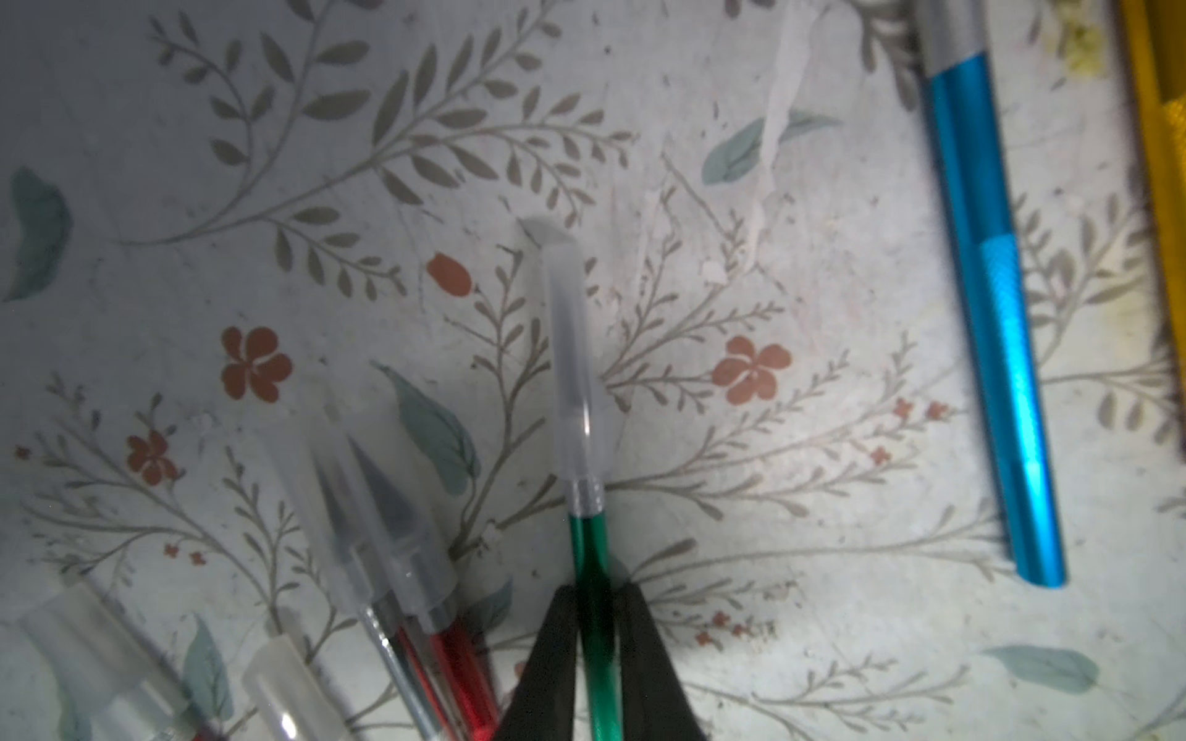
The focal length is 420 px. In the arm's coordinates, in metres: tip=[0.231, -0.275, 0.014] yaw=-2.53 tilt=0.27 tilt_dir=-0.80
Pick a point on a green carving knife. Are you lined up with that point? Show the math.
Green carving knife: pixel (587, 545)
Where the gripper would land: (591, 605)
Gap right in the picture ≈ -0.001 m
Gap up in the picture ≈ 0.019 m
Picture right, in the arm's axes = (cos(yaw), sin(yaw)) = (cos(-2.53), sin(-2.53)) = (-0.819, -0.574)
Picture up, in the arm's axes = (-sin(yaw), cos(yaw)) = (0.574, -0.819)
Move = gap right × picture right + gap up × picture up = -0.001 × (-0.819, -0.574) + 0.019 × (0.574, -0.819) = (0.012, -0.015) m
New position = tip + move = (0.231, -0.275) + (0.012, -0.015) = (0.243, -0.290) m
Length of the move = √(0.012² + (-0.015)²) = 0.019 m
Lined up (within 0.02 m)? 0.019 < 0.02, so yes
